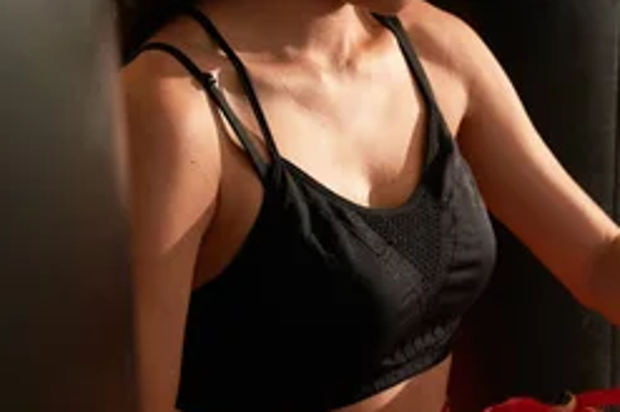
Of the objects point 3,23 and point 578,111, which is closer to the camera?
point 3,23

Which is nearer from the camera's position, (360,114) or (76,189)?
(76,189)

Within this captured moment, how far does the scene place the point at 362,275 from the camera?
987mm

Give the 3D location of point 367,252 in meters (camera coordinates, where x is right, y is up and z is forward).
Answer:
(0.04, -0.03, 0.99)

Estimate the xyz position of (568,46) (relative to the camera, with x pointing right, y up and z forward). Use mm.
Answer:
(249, 153, 1441)

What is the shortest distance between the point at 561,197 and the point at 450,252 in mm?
178

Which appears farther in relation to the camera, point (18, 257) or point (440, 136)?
point (440, 136)

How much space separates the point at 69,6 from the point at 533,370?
4.17 ft

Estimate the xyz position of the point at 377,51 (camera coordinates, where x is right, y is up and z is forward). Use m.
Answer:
(0.05, 0.11, 1.10)

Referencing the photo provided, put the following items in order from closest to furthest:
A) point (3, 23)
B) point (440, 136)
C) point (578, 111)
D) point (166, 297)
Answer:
1. point (3, 23)
2. point (166, 297)
3. point (440, 136)
4. point (578, 111)

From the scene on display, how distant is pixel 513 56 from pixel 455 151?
365mm

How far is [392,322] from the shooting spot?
102cm

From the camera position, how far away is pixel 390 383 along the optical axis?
42.3 inches

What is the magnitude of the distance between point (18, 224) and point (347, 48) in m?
0.79

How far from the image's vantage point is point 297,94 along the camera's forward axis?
102 cm

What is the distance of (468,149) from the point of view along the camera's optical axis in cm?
119

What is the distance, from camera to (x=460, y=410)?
1541 millimetres

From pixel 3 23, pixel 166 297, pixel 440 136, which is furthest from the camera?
pixel 440 136

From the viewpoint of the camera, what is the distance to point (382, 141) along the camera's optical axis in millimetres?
1065

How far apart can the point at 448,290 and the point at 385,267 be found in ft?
0.27

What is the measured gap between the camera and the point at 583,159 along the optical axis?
1.50 m

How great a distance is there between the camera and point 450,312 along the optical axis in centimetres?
109

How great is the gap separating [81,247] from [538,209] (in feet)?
3.00
